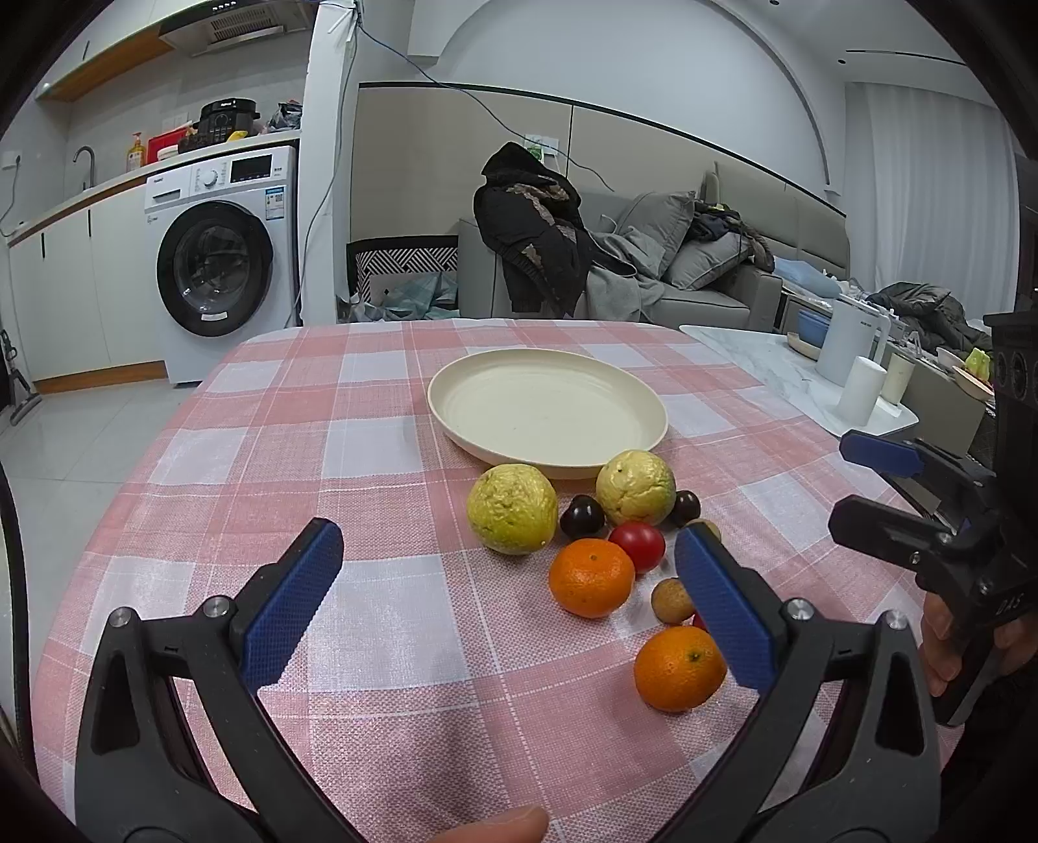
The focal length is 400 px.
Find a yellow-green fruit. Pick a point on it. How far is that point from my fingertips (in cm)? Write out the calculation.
Where the fingertips would meet: at (507, 509), depth ≈ 13.1 cm
Yellow-green fruit: at (513, 504), depth ≈ 19.0 cm
Forward = object depth − fingertip depth = 19.0 − 13.1 = 5.9 cm
Right of the fingertips ≈ 0.3 cm
Down from the fingertips ≈ 1.3 cm
Total distance = √(forward² + right² + down²) = √(5.9² + 0.3² + 1.3²) = 6.0 cm
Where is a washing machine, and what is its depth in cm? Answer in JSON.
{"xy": [221, 218], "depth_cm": 94.4}
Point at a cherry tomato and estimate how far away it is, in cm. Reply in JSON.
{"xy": [643, 543], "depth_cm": 19.0}
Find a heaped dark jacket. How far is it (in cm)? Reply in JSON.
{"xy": [527, 209], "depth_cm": 107.9}
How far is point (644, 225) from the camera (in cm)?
147.8
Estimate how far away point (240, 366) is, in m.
0.39
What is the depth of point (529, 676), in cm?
14.7
